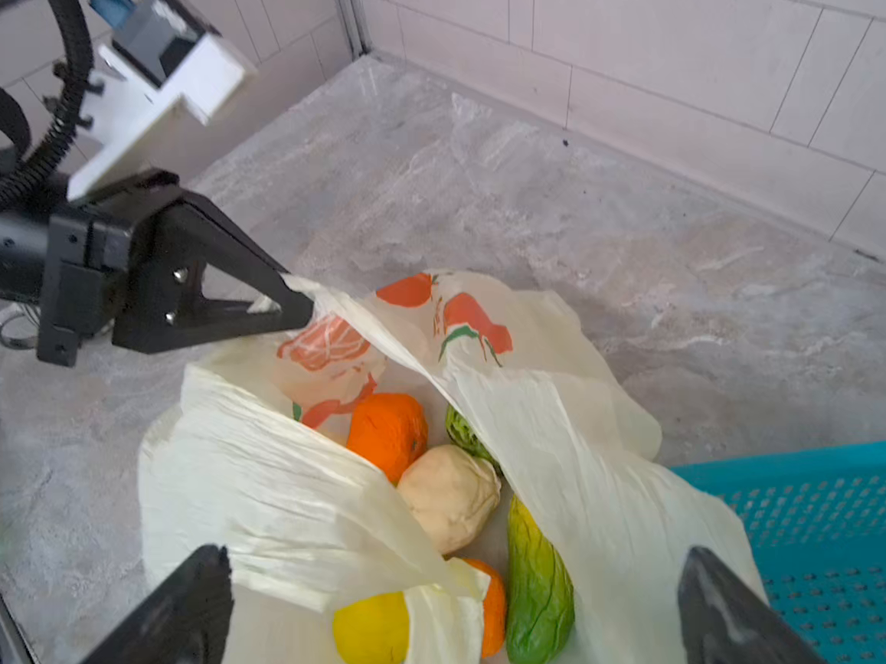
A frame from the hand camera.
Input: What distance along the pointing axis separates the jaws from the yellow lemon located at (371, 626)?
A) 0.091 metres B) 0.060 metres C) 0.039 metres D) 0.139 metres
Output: D
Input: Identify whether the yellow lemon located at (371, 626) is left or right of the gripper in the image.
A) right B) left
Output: B
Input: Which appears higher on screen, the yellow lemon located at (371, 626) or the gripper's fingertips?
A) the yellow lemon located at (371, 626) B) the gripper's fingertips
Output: B
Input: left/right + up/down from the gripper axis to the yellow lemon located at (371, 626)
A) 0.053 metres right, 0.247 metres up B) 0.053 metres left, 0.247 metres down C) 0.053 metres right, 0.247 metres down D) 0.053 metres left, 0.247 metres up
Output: B
